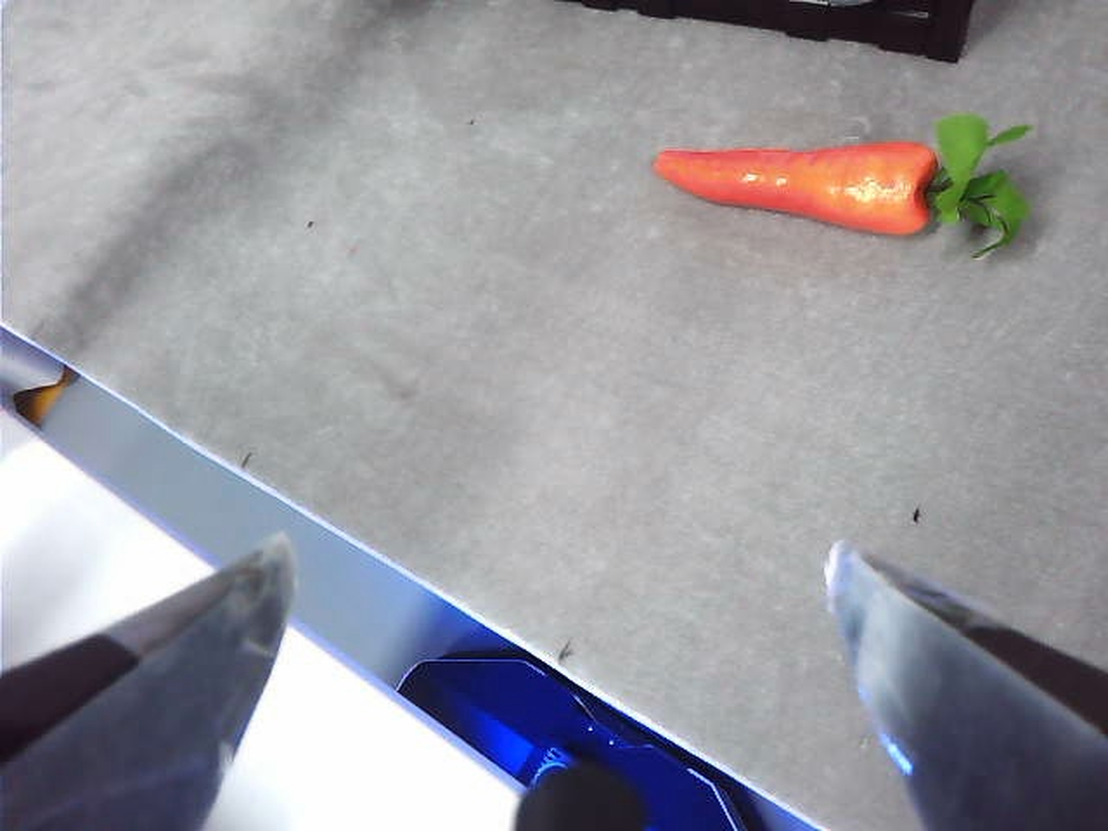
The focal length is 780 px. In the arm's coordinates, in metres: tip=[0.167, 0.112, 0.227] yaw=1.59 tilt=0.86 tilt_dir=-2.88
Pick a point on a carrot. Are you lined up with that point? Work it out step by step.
Carrot: at (800, 182)
Going straight down, the gripper lands at: (699, 702)
Offset right in the picture ~ 0.066 m
Offset up in the picture ~ 0.229 m
Picture right, in the arm's axes = (cos(yaw), sin(yaw)) = (cos(1.59), sin(1.59)) = (-0.019, 1.000)
Picture up, in the arm's axes = (-sin(yaw), cos(yaw)) = (-1.000, -0.019)
Move = offset right * picture right + offset up * picture up = 0.066 * (-0.019, 1.000) + 0.229 * (-1.000, -0.019) = (-0.230, 0.062) m
Goal = tip + move = (0.167, 0.112) + (-0.230, 0.062) = (-0.063, 0.174) m
Length of the move = sqrt((-0.230)**2 + 0.062**2) = 0.238 m
Lined up (within 0.02 m)? 0.238 >= 0.02, so no
